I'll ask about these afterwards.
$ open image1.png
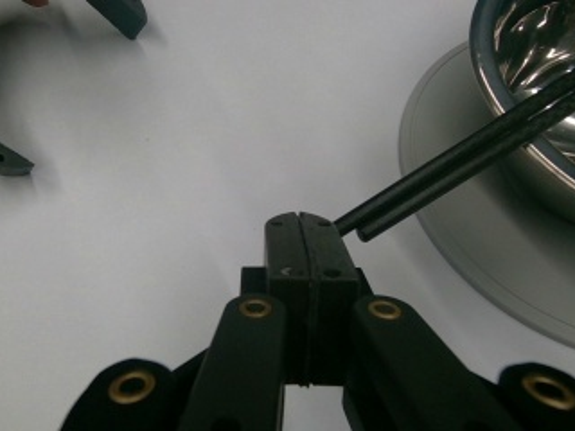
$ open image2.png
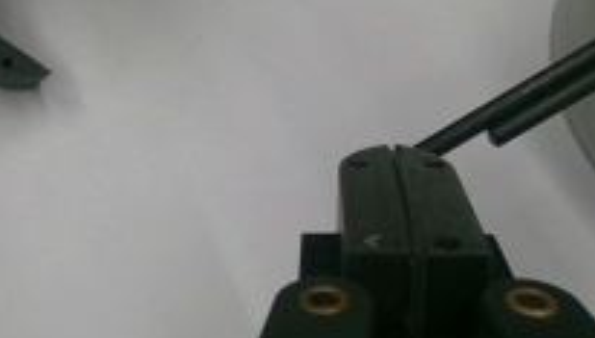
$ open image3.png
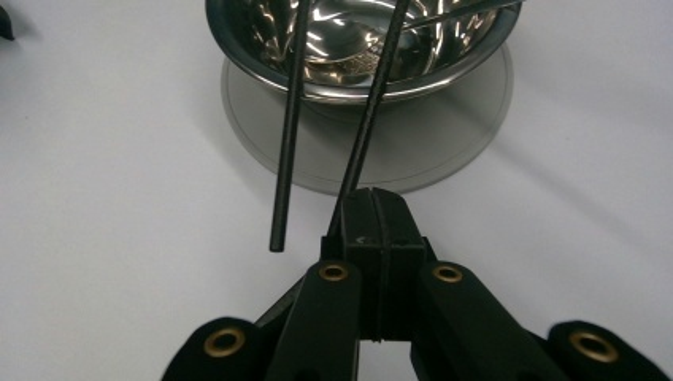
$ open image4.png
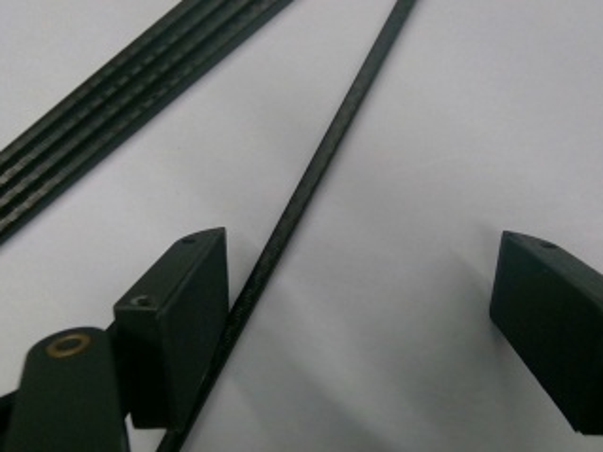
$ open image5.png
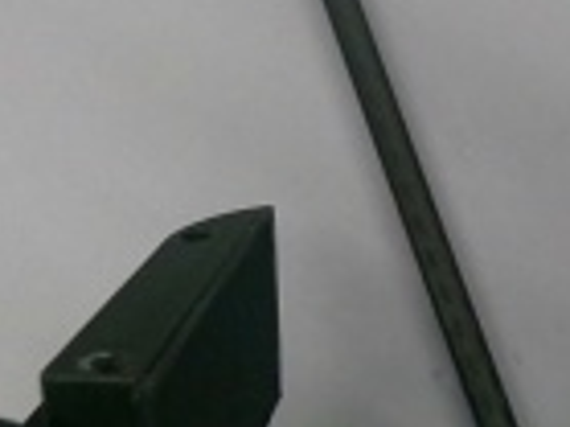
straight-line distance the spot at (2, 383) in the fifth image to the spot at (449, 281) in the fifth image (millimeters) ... 61
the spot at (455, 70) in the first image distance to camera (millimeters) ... 193
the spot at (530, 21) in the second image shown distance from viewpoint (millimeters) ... 201
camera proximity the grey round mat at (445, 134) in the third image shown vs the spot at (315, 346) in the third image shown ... spot at (315, 346) in the third image shown
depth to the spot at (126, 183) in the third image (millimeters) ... 176
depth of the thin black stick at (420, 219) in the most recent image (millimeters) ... 123
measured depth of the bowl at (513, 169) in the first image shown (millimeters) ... 158
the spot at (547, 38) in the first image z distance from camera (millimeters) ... 169
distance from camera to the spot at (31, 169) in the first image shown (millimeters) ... 173
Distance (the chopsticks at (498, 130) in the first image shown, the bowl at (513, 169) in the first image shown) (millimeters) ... 80
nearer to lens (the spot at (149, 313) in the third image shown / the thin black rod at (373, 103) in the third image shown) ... thin black rod at (373, 103) in the third image shown
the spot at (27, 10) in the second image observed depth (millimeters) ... 230
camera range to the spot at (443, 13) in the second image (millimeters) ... 207
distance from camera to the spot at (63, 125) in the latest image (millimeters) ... 140
